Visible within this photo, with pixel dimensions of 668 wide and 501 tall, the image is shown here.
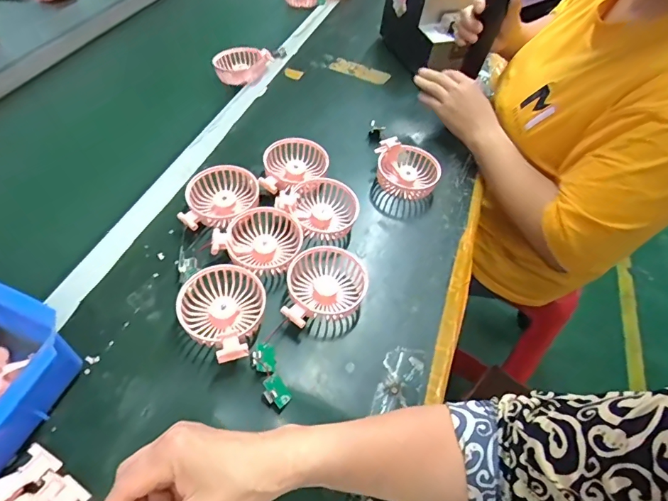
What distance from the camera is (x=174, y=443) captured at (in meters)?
0.291

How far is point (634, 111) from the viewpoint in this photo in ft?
1.483

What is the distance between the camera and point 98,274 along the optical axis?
48.5 centimetres

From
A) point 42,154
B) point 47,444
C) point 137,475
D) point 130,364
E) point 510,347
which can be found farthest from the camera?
point 510,347

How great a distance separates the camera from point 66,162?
0.698 meters

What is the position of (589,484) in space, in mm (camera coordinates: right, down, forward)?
(174, 159, 289)

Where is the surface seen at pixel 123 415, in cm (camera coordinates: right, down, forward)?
(-19.4, 15.2, 39.0)

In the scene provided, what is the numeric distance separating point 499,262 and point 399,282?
29.6cm

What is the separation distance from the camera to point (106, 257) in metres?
0.502

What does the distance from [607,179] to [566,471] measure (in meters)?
0.334

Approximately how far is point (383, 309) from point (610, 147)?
1.053ft

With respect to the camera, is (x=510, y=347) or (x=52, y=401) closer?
(x=52, y=401)

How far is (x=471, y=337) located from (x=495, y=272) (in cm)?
57.3

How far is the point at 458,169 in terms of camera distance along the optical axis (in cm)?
66.4

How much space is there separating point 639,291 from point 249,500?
5.237 feet

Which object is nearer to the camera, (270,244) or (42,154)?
(270,244)

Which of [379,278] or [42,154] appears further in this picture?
[42,154]

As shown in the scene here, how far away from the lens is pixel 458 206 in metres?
0.609

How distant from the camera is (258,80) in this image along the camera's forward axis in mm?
748

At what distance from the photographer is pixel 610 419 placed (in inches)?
11.44

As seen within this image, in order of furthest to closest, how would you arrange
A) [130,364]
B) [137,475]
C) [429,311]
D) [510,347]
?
[510,347]
[429,311]
[130,364]
[137,475]

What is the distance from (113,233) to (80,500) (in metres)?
0.306

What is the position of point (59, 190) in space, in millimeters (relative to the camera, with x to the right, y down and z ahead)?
(-455, -99, 702)
